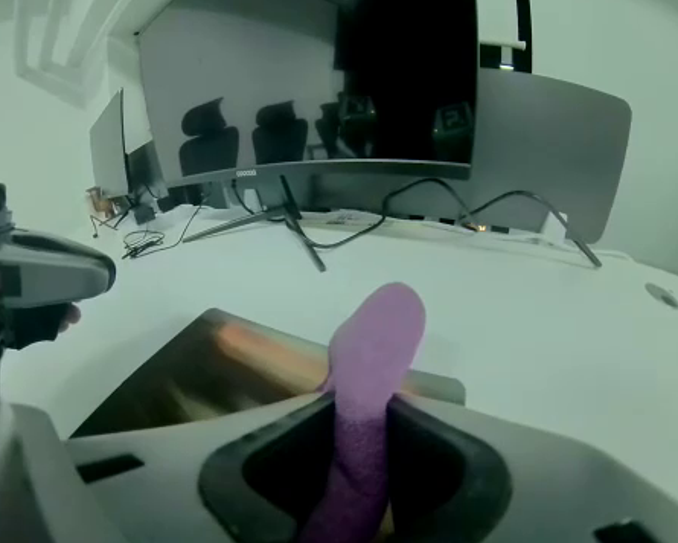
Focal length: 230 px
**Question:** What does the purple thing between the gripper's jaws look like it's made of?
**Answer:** Soft, fuzzy fabric or plush

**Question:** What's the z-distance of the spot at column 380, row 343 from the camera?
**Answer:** Roughly 10.2 cm.

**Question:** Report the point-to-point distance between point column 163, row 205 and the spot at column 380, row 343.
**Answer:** That's roughly 72.7 cm.

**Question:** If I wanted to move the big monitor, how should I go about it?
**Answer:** Free its cables first, then lift it with both hands by the frame and stand without pressing on the screen.

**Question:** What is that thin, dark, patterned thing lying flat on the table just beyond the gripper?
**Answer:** It looks like a mat, perhaps a mouse pad, with a blurry orange and brown picture on it.

